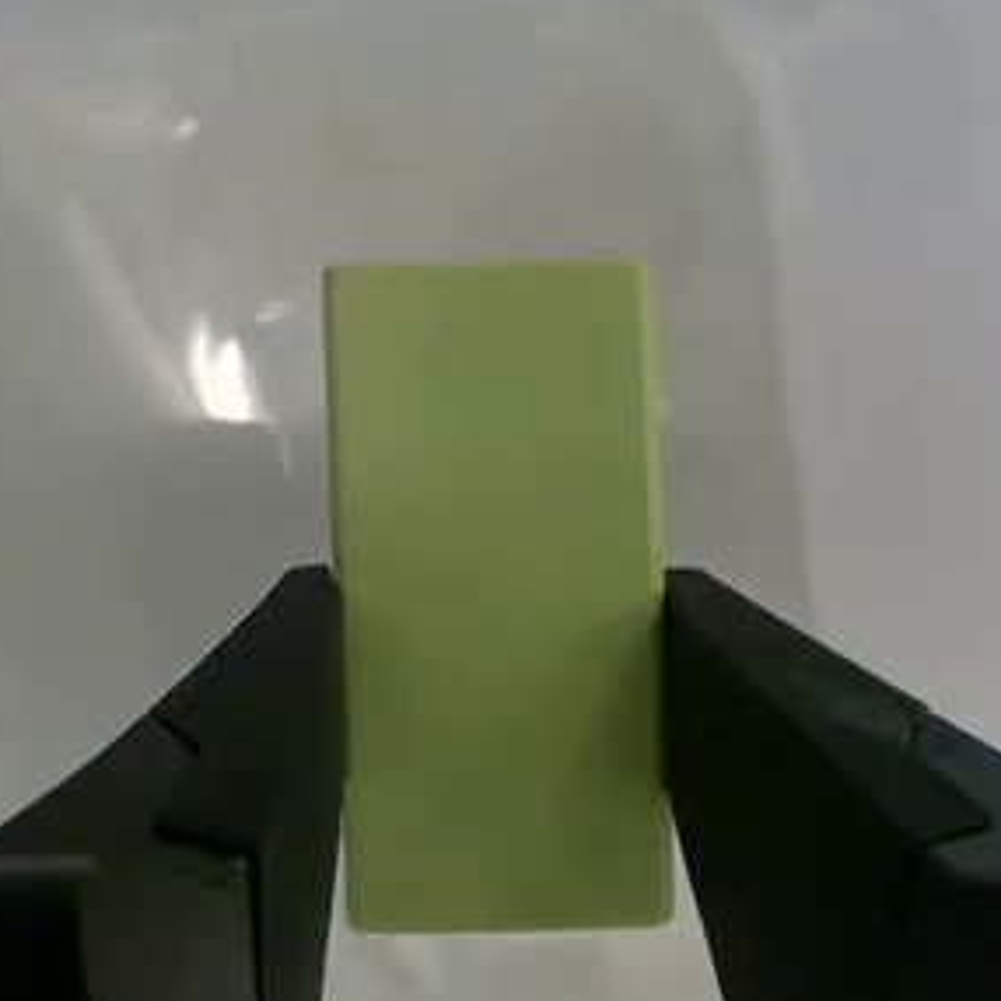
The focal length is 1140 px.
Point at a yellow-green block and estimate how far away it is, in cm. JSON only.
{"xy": [498, 530], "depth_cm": 10.7}
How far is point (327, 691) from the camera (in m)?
0.084
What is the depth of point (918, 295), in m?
0.156
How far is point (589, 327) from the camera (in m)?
0.108
